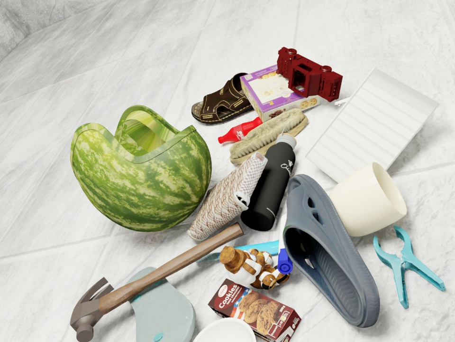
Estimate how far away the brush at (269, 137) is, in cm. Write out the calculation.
Edges: (230, 160), (306, 116)
Physical span parallel to the image plane: about 19.3 cm
Span in pixels = sqrt((306 - 230)^2 + (160 - 116)^2) = 88 px
Focal length: about 430 px
Distance from the camera = focal length * physical span / span in pixels = 430 * 19.3 / 88 = 94.3 cm
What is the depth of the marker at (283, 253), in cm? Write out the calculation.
Edges: (285, 213), (285, 274)
Physical span parallel to the image plane: about 9.9 cm
Span in pixels = 274 - 213 = 61 px
Distance from the camera = focal length * physical span / span in pixels = 430 * 9.9 / 61 = 69.8 cm
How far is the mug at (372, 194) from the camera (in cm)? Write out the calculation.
Edges: (340, 218), (397, 188)
Physical span parallel to the image plane: about 10.3 cm
Span in pixels = sqrt((397 - 340)^2 + (218 - 188)^2) = 64 px
Distance from the camera = focal length * physical span / span in pixels = 430 * 10.3 / 64 = 69.2 cm
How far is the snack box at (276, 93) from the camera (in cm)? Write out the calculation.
Edges: (260, 118), (322, 98)
Physical span parallel to the image plane: about 15.1 cm
Span in pixels = sqrt((322 - 260)^2 + (118 - 98)^2) = 65 px
Distance from the camera = focal length * physical span / span in pixels = 430 * 15.1 / 65 = 99.9 cm
